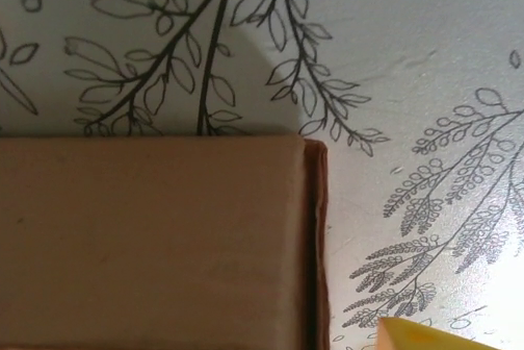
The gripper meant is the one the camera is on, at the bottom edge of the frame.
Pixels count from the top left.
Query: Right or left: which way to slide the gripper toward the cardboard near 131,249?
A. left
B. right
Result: A.
